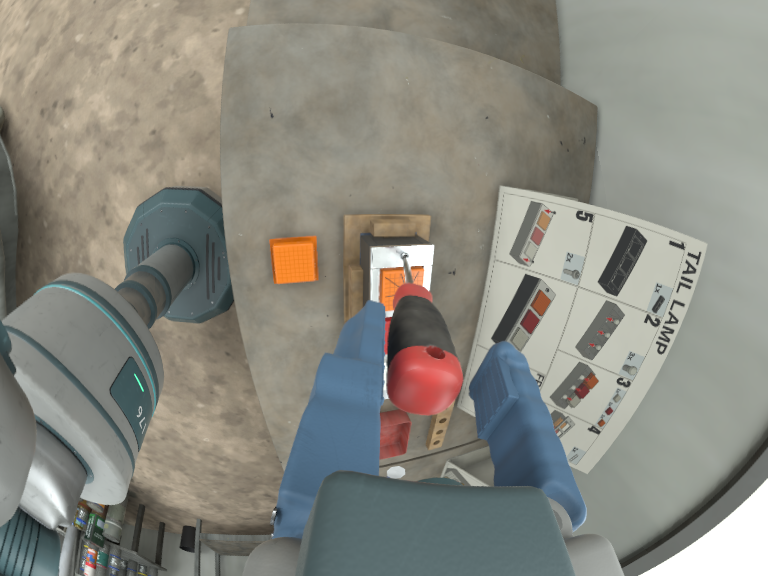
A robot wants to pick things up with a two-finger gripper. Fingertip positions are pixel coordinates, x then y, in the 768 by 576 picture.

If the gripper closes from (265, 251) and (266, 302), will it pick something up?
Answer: No

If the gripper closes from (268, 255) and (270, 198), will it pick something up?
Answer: No

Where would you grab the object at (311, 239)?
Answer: [[263, 262], [322, 258]]

